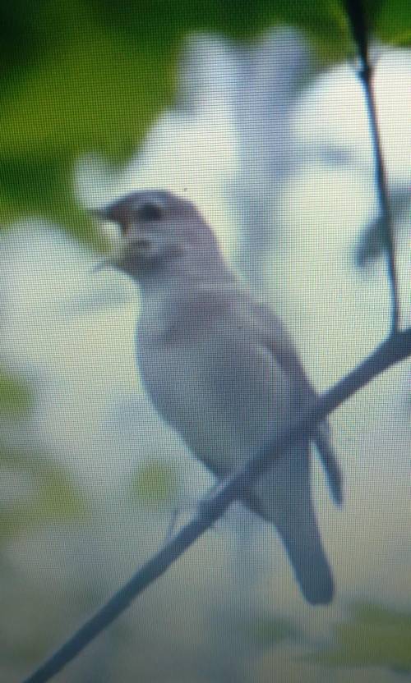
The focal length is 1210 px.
Where along the depth axis is the bird at x=224, y=370, counting from the camera? In inches, please.
Answer: 14.9
Please tell me the depth of the point at x=256, y=566 as seen from the camera. In inches, please.
Answer: 15.0
Please report the distance between the lens and the point at x=349, y=378. In inches, please.
Answer: 14.6
Compute the depth of the point at x=22, y=74 in camera coordinates. In inches, please.
Answer: 15.0
What's the as-the-crow-flies distance from the bird at x=224, y=370 to the point at x=349, y=378? In inches, please.
Answer: 1.5
How far back from the lens is the point at x=240, y=254? In inches, please.
Answer: 14.7
